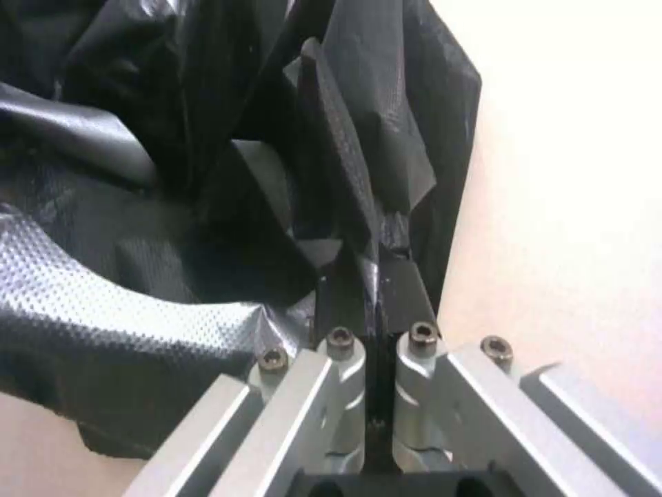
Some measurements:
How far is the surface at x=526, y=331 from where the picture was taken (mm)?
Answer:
244 millimeters.
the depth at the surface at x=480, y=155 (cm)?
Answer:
22.7 centimeters.
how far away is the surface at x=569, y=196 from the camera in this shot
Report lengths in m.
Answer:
0.235 meters.
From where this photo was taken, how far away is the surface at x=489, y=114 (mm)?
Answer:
228 millimeters.
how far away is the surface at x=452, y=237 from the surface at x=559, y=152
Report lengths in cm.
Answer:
8.7 centimeters.
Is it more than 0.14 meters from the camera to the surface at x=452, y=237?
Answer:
Yes.
